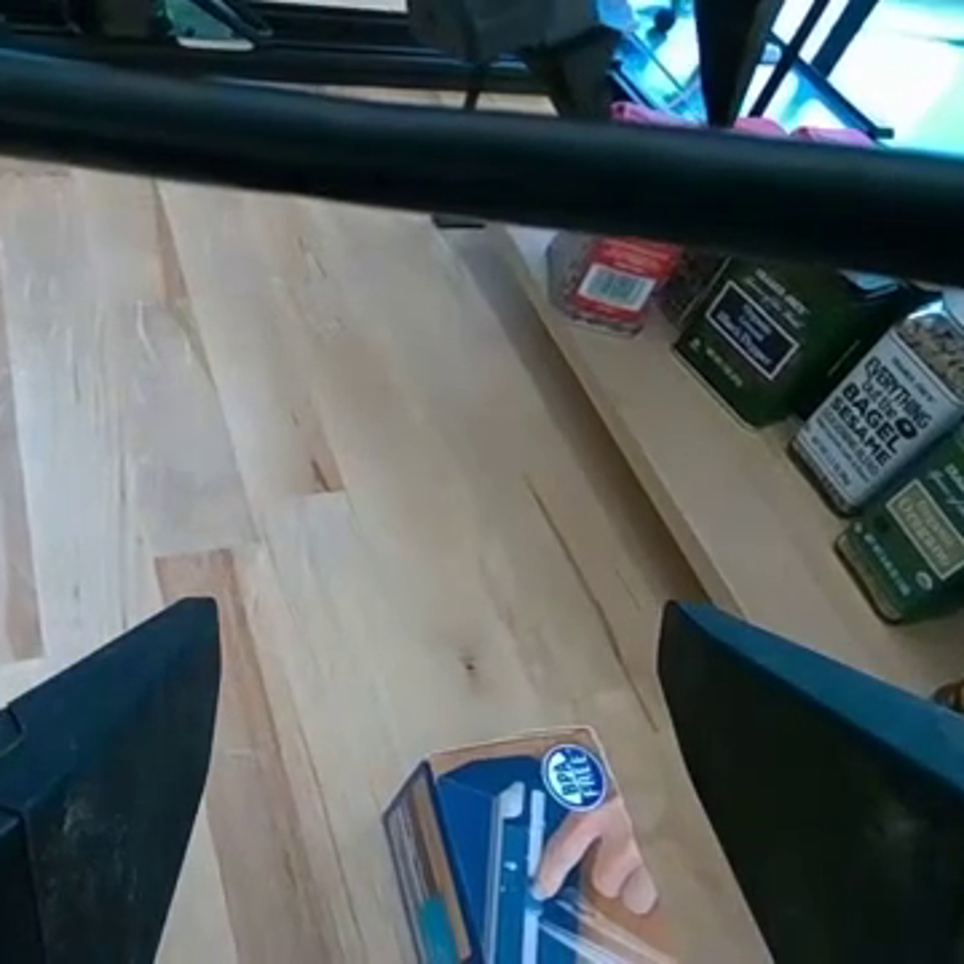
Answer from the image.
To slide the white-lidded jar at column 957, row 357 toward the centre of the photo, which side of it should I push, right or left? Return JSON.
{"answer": "right"}

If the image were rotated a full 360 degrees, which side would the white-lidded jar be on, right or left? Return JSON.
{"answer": "right"}

